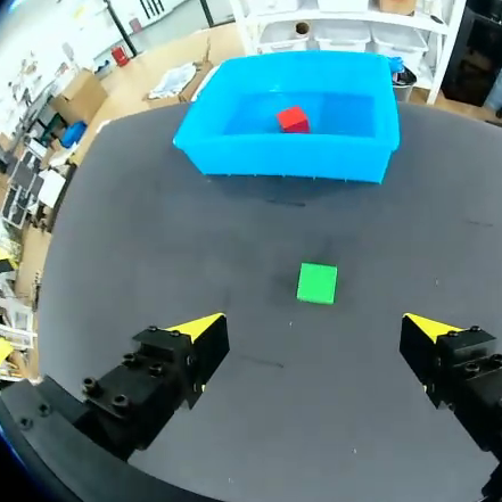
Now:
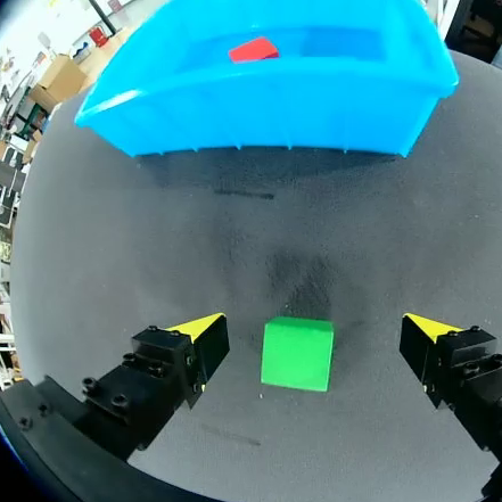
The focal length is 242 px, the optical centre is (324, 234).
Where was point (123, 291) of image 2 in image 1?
[194, 261]
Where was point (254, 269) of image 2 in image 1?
[292, 244]
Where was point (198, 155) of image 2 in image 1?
[256, 179]
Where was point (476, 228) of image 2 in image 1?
[424, 224]
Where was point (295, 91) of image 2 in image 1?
[320, 150]
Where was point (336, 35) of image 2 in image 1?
[342, 101]
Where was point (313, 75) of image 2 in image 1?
[329, 143]
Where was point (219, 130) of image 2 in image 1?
[273, 165]
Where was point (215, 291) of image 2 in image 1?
[267, 257]
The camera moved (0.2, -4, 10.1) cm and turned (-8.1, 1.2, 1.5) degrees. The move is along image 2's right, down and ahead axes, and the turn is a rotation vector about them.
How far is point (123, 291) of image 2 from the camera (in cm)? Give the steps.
Same point in image 1: (194, 261)
Lens distortion: too large to triangulate
Depth ≈ 12.2 cm
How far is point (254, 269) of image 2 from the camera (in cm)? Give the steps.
Same point in image 1: (292, 244)
Lens distortion: small
Without the rotation = (292, 244) rotated by (8.1, -1.2, -1.5) degrees = (287, 211)
Shift in y = 211 - 269 = -58 px
Pixels from centre = 211 - 234 = -23 px
Depth = (focal length × move down - pixels from centre × move ahead) / shift = (242 × (-4) - (-23) × 10.1) / (-58) = (-968 - (-232.3)) / (-58) = -735.7 / (-58) = 12.7 cm
